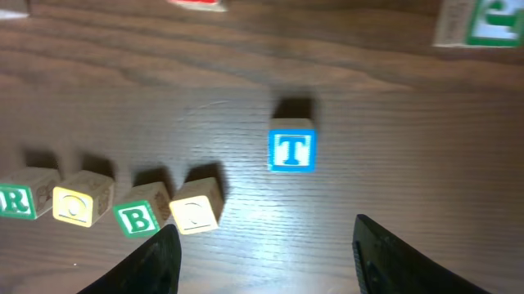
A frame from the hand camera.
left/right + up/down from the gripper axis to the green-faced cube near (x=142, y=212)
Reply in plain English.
It's 8.7 cm left and 5.6 cm down in the gripper's frame.
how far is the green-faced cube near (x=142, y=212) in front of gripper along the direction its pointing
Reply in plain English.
Still 8.6 cm.
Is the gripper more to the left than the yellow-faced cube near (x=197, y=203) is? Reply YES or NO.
NO.
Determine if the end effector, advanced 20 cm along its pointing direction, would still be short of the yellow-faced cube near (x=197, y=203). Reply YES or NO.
NO.
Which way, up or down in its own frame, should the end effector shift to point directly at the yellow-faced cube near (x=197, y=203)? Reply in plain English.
It's down.
